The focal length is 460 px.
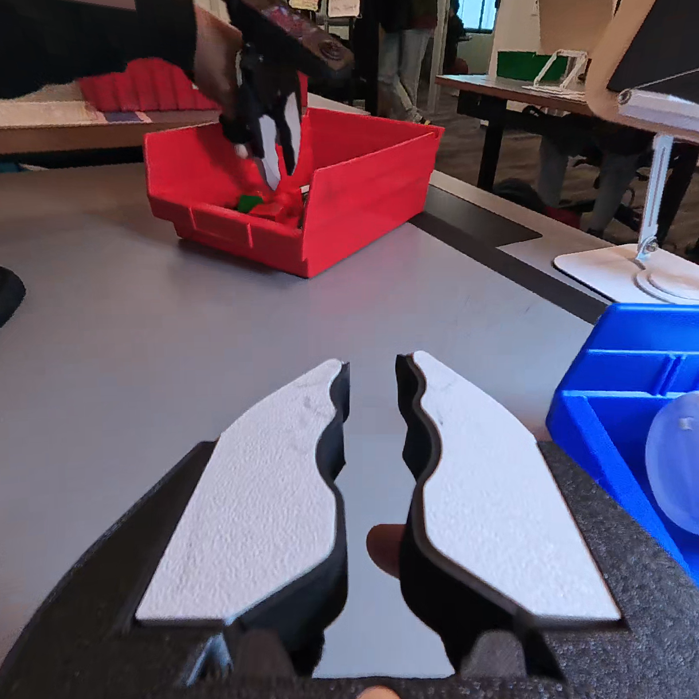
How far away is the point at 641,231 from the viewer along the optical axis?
50.4 centimetres

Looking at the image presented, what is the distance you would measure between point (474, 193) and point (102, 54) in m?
0.508

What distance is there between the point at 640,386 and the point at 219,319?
318 mm

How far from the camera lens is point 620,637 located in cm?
5.5

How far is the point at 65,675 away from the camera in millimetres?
56

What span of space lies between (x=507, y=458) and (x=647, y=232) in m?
0.538

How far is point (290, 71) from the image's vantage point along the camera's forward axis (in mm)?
526

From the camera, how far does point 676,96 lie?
40.1 cm

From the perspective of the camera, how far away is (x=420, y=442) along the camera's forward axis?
0.316 feet

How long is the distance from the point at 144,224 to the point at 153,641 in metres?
0.594

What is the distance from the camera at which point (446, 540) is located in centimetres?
7.0

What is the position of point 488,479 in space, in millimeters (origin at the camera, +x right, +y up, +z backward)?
(26, -24, -82)

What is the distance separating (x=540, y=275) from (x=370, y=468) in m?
0.334

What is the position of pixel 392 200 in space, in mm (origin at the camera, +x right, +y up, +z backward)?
(54, 171, -556)

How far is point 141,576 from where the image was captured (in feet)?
0.221

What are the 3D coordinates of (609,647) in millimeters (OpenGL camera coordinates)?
(34, -38, -54)

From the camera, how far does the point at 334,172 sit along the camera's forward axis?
1.408 ft
